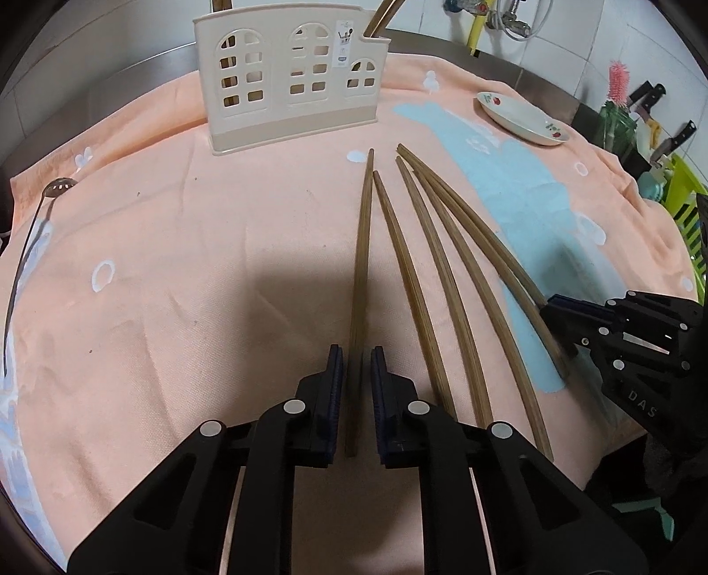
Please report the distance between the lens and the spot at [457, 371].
About 0.127 metres
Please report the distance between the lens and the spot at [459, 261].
About 0.168 metres
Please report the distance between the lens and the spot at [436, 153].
About 0.252 metres
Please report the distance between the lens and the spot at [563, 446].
About 0.103 metres
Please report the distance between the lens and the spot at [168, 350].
About 0.114 metres
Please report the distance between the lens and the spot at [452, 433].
About 0.065 metres
